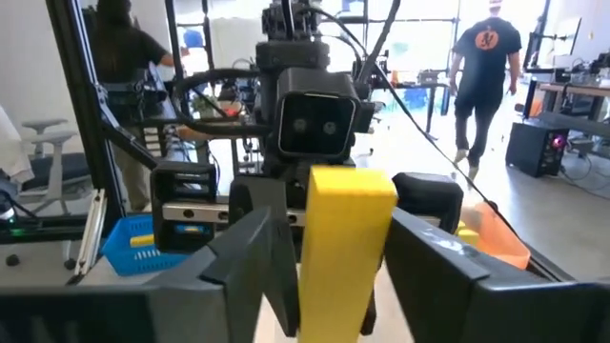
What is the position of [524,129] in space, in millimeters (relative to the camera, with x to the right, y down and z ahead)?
(2210, -396, 3052)

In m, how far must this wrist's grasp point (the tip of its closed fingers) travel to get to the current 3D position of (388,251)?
0.022

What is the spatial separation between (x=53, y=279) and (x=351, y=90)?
6.448 ft

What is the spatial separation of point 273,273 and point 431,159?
11.234 feet

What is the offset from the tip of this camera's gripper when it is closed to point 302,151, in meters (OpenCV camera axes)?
(-0.011, -0.029, 0.080)

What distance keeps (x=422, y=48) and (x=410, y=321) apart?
182.92 inches

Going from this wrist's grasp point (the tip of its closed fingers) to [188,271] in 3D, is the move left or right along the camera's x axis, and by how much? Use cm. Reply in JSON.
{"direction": "left", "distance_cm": 3.4}

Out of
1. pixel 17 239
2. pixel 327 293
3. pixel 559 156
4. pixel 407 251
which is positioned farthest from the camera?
pixel 559 156

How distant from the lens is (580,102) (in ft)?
10.079

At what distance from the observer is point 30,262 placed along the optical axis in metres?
1.672

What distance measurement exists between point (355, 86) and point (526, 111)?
13.466 feet

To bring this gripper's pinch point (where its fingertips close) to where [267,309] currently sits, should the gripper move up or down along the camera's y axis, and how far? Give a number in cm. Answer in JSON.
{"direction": "down", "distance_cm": 17.6}

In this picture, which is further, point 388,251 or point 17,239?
point 17,239

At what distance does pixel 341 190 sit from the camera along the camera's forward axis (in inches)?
3.34

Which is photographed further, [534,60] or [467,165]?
[534,60]

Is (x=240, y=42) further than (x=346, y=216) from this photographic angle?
Yes

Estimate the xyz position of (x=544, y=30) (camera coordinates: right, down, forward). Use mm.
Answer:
(2842, -1620, 3595)

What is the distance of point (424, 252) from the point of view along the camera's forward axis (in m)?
0.075

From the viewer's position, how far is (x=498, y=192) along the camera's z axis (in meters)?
2.613

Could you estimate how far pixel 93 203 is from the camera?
22.12 inches

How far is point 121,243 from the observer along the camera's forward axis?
1.731 feet

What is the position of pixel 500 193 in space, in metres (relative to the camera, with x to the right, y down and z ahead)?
(1.684, 0.213, 2.611)

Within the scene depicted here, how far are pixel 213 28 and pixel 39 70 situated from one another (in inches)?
63.24

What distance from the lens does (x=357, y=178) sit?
0.291 feet

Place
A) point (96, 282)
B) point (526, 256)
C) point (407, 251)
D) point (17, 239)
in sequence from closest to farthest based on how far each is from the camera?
point (407, 251) < point (526, 256) < point (96, 282) < point (17, 239)

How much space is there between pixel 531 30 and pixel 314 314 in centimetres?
492.7

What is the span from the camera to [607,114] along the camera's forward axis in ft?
9.550
